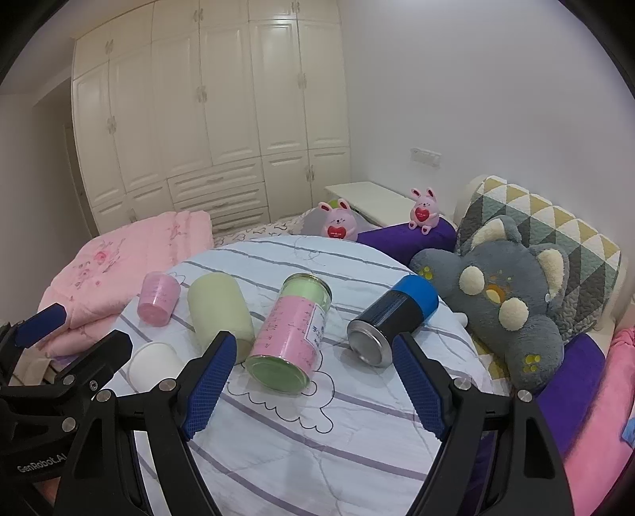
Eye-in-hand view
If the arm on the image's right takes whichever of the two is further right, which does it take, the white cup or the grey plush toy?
the grey plush toy
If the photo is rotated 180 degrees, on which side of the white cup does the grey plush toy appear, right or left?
left
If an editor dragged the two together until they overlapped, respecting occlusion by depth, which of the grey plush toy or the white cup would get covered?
the grey plush toy
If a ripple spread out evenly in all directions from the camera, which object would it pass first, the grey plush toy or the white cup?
the white cup
